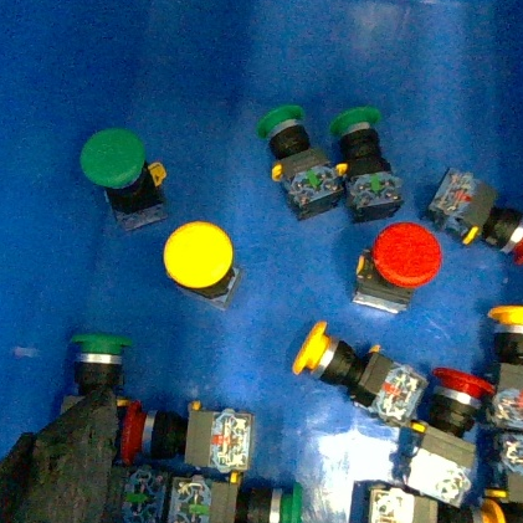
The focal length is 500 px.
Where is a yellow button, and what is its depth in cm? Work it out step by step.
Position in the image: (199, 254)
Opposite edges: (163, 255), (232, 255)
Span in pixels = 232 − 163 = 69 px
Actual span ≈ 3.9 cm
Depth = focal length × actual span / span in pixels = 500 × 3.9 / 69 = 28.3 cm
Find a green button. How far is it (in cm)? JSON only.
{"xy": [112, 158], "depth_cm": 28.5}
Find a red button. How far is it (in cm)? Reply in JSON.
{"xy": [406, 254], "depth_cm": 27.5}
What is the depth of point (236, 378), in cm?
32.6
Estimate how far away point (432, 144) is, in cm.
38.3
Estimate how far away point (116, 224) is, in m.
0.35
